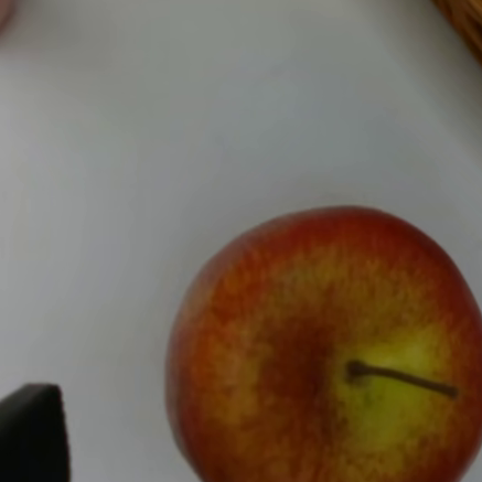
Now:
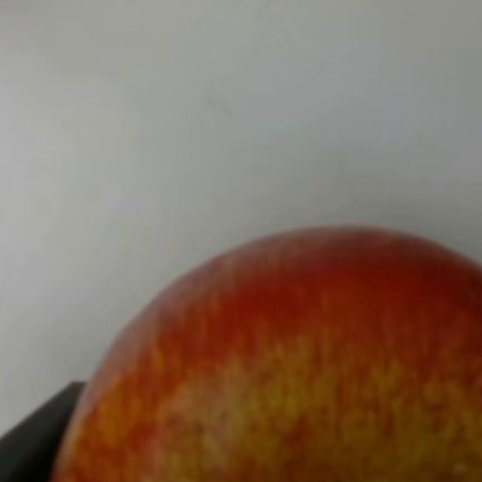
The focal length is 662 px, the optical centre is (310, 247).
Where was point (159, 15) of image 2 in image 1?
[185, 80]
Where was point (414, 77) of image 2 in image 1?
[342, 134]
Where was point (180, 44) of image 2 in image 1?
[196, 99]
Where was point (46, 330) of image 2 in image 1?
[91, 277]
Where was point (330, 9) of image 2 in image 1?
[292, 87]
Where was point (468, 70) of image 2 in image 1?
[375, 133]
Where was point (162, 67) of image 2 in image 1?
[184, 112]
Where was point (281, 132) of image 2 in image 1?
[257, 160]
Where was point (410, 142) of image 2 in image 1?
[338, 174]
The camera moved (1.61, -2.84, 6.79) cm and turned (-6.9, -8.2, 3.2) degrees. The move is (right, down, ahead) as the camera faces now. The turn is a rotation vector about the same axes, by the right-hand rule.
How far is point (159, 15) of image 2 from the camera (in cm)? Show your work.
Match in image 1: (185, 80)
Lens distortion: small
With the camera's turn undone = (185, 80) rotated by (6.9, 8.2, -3.2) degrees = (267, 1)
Shift in x = 267 - 159 = 108 px
Pixels from centre = 267 - 310 = -43 px
Depth = (focal length * move right - pixels from centre * move ahead) / shift = (662 * 1.61 - (-43) * 6.79) / 108 = (1065.82 - (-291.97)) / 108 = 1357.79 / 108 = 12.6 cm
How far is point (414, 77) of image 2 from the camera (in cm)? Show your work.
Match in image 1: (342, 134)
Lens distortion: small
With the camera's turn undone = (342, 134) rotated by (6.9, 8.2, -3.2) degrees = (432, 43)
Shift in y = 43 - 77 = -34 px
Pixels from centre = 43 - 247 = -204 px
Depth = (focal length * move down - pixels from centre * move ahead) / shift = (662 * (-2.84) - (-204) * 6.79) / (-34) = (-1880.08 - (-1385.16)) / (-34) = -494.92 / (-34) = 14.6 cm
